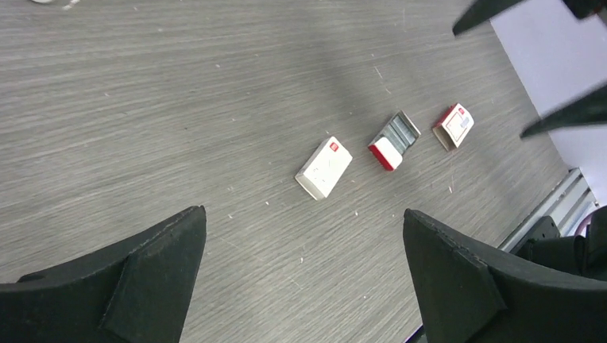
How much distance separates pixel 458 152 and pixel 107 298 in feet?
1.511

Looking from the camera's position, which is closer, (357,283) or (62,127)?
(62,127)

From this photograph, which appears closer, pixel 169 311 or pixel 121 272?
pixel 121 272

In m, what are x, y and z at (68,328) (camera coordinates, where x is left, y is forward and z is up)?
(0.045, 0.065, -0.030)

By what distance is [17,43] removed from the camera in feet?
0.767

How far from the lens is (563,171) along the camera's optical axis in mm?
610

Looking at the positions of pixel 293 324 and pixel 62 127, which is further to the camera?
pixel 293 324

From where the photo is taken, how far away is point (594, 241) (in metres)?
0.371

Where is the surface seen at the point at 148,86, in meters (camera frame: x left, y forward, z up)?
(0.122, 0.270, 0.067)

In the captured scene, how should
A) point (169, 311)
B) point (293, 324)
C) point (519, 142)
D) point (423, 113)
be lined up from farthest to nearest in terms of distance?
1. point (519, 142)
2. point (423, 113)
3. point (293, 324)
4. point (169, 311)

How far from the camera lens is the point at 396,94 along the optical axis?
426 millimetres

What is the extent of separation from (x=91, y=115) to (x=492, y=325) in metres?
0.265

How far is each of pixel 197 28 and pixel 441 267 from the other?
293 mm

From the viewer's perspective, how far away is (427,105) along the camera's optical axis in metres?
0.453

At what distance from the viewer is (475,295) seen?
0.084 meters

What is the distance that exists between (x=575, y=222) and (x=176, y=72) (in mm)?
650

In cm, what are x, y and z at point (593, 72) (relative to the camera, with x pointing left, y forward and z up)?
(-49.5, 57.3, 16.9)

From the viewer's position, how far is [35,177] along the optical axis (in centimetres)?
21.5

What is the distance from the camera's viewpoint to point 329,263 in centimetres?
30.3

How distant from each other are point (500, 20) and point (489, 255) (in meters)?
0.714

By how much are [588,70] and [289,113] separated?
22.50 inches

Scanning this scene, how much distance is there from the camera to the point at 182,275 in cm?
12.2

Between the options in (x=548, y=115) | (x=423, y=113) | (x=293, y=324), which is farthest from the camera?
(x=423, y=113)
